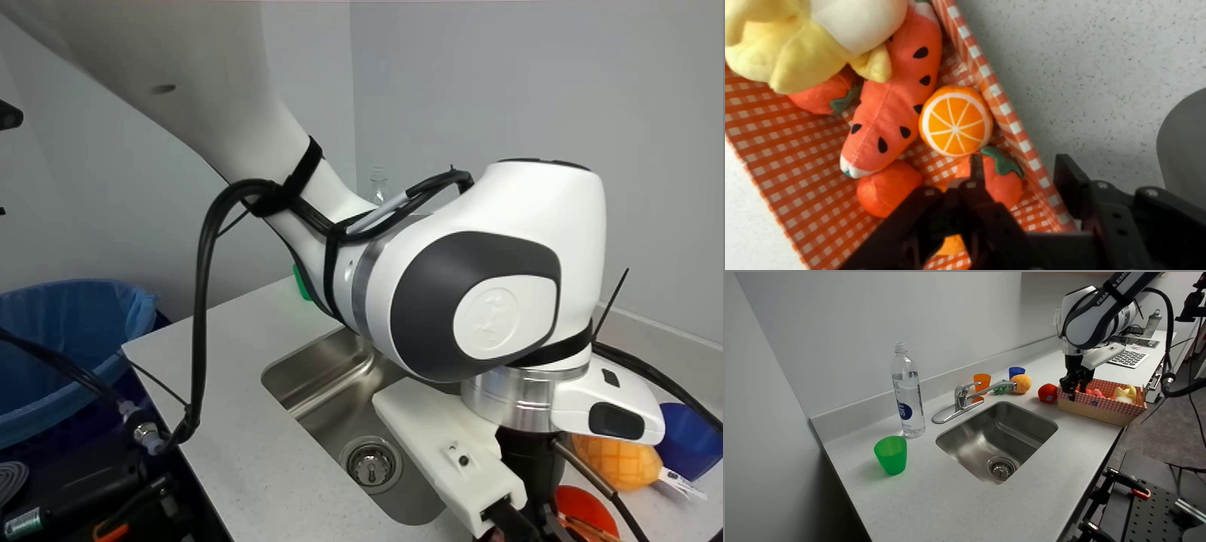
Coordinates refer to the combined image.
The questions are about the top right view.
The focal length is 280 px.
The width of the toy orange located at (955, 121) is 55 millimeters.
The segment joining the toy orange located at (955, 121) and the toy watermelon located at (896, 100) has a length of 47 millimeters.
